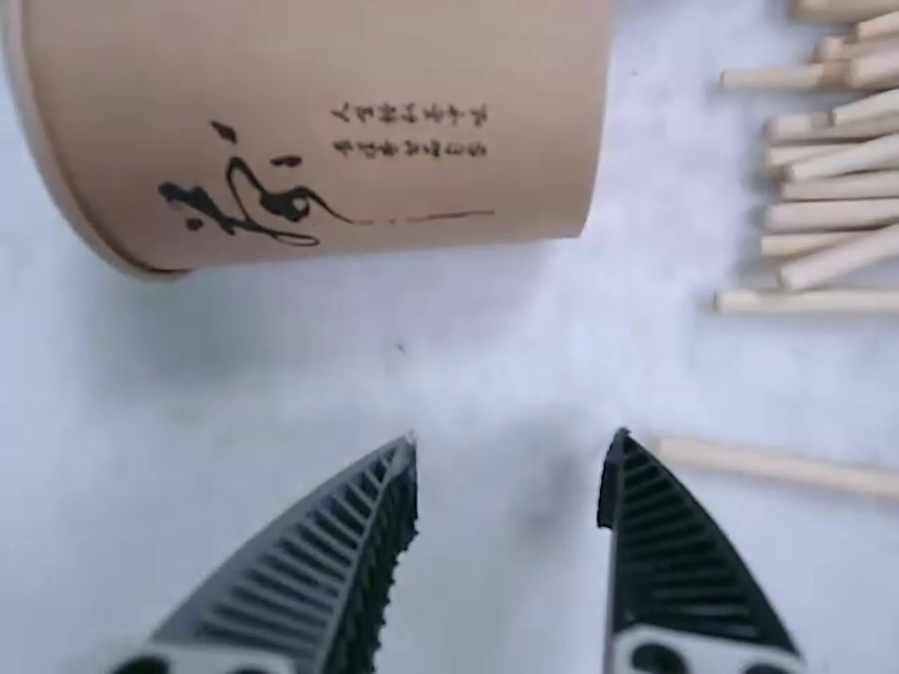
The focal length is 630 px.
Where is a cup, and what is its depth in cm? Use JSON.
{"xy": [325, 125], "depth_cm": 8.8}
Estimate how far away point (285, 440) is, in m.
0.163
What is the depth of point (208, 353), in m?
0.168
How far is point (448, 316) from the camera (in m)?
0.154
